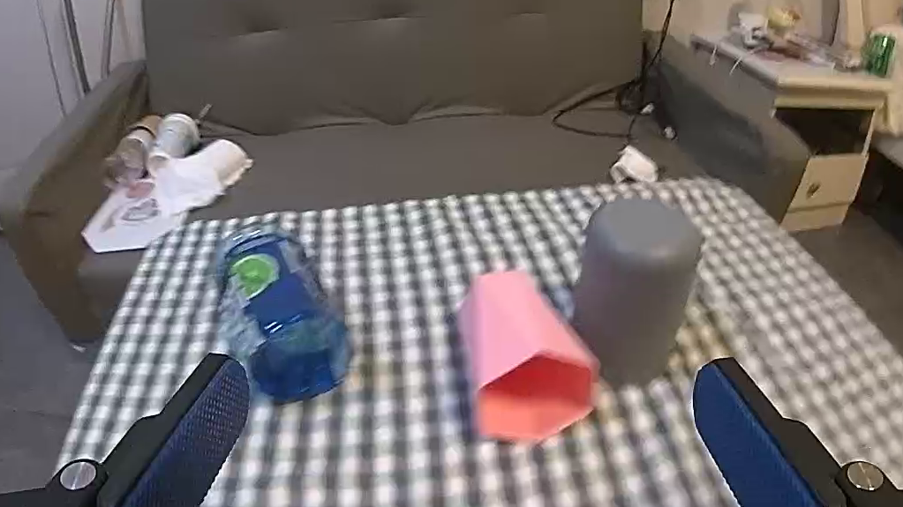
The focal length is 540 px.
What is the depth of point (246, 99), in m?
1.116
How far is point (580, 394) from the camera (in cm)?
28.0
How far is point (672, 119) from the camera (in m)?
1.137
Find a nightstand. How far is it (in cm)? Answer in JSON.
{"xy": [835, 122], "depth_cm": 135.7}
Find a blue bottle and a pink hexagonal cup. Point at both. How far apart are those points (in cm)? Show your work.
Blue bottle: pixel (281, 324), depth ≈ 27.6 cm
Pink hexagonal cup: pixel (536, 388), depth ≈ 29.1 cm
Difference in the image plane ≈ 14.4 cm
Depth difference = 29.1 - 27.6 = 1.5 cm
Straight-line distance = √(difference in the image plane² + depth difference²) = √(14.4² + 1.5²) = 14.5 cm
